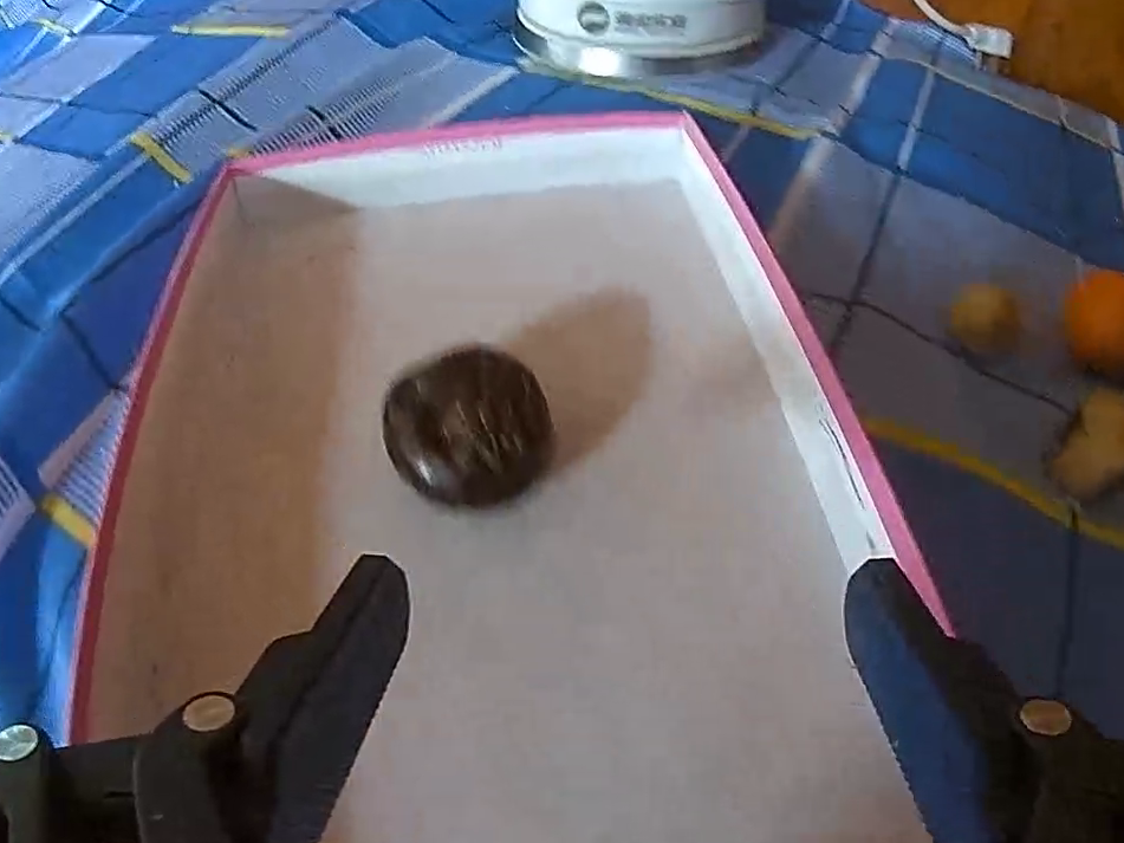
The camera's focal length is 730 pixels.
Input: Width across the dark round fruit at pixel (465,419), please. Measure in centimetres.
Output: 4.2
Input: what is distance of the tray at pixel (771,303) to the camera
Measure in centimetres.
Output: 21.0
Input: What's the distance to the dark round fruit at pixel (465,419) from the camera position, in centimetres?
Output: 17.4
